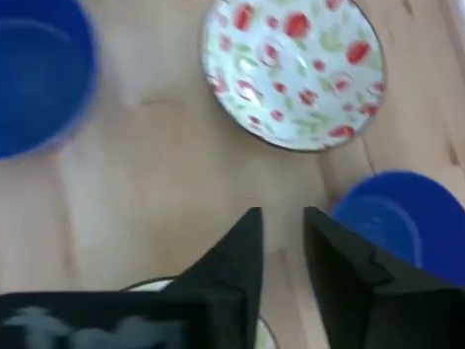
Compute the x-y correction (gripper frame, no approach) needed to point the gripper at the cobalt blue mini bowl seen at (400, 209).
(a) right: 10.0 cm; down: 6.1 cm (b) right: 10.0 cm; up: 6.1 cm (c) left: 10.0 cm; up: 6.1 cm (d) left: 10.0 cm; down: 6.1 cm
a

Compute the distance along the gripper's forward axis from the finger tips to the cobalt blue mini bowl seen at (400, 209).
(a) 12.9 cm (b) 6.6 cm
a

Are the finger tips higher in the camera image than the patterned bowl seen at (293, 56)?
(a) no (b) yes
a

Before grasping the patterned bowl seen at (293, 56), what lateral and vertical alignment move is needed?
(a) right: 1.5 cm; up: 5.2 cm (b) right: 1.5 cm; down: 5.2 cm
a

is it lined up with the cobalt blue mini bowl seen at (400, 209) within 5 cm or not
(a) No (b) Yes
a

